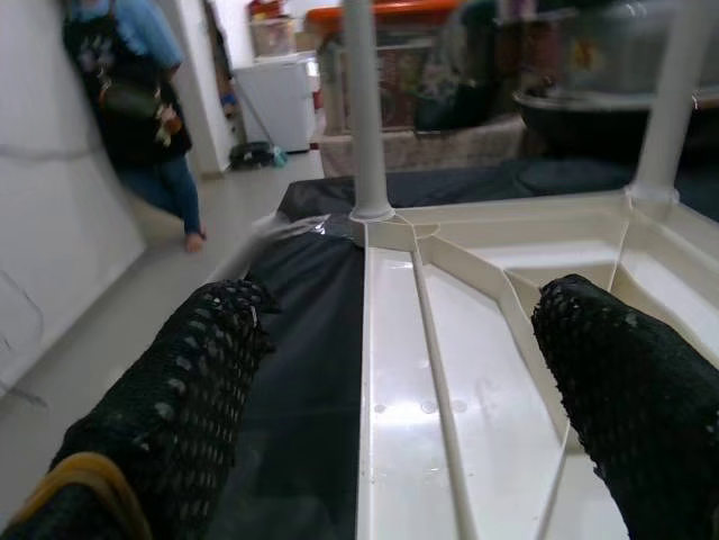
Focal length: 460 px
**How far back from pixel (516, 312) is pixel (333, 109) along the optical axis? I need it in centimeters.**
Approximately 74.8 centimeters.

**If I'm looking through this camera, how far away is pixel (515, 500)? I need it in centimeters.**
Approximately 20.5 centimeters.

**depth of pixel (449, 254)
I need it in centimeters.**
Approximately 41.3 centimeters.

**What distance is pixel (132, 374) from the camera at? I need it in centimeters.**
Approximately 6.5 centimeters.

**Is pixel (660, 181) nearer to the point the photo was taken from than pixel (331, 420)? Return a boolean.**
False

**For the log: distance between pixel (515, 500) and pixel (333, 109)? I need it in centimeters.**
Approximately 100.4 centimeters.

**What distance is there between pixel (132, 374) and pixel (660, 181)? I need it in centimeters.**
Approximately 55.9 centimeters.

